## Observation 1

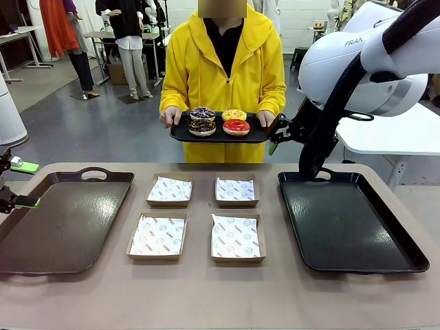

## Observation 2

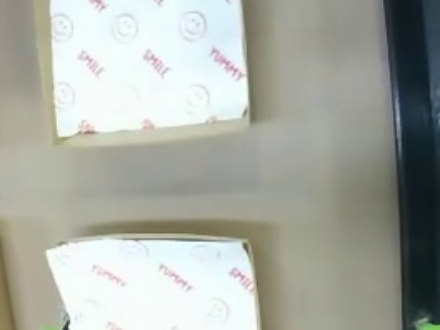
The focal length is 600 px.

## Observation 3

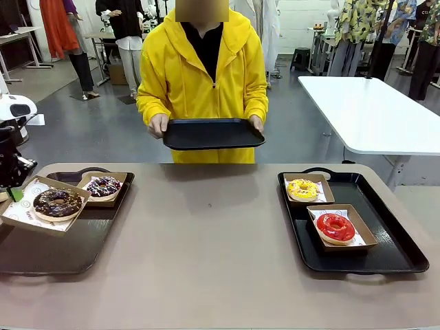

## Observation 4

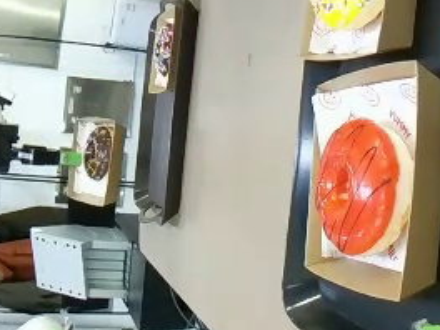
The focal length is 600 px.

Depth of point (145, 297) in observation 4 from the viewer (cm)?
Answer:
Looks like 189.5 cm.
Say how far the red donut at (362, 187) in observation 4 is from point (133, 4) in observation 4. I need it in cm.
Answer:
Best guess: 429.7 cm.
